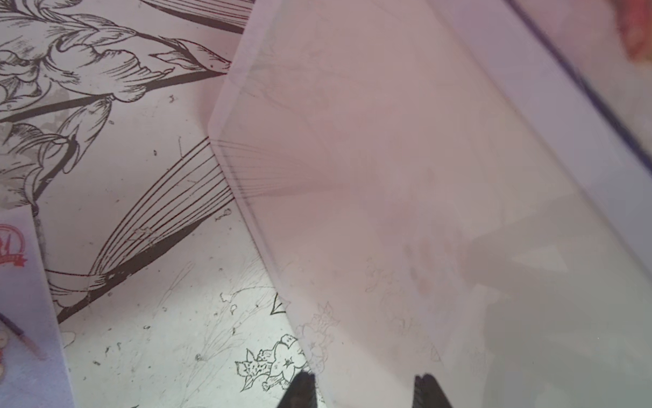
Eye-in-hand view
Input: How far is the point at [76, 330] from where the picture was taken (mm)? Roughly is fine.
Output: 190 millimeters.
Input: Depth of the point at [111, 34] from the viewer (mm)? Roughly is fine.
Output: 215 millimeters.
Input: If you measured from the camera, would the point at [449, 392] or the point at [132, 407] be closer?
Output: The point at [449, 392].
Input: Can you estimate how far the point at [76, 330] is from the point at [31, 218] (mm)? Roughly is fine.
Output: 55 millimeters.
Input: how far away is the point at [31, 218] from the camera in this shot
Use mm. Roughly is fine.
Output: 193 millimeters.
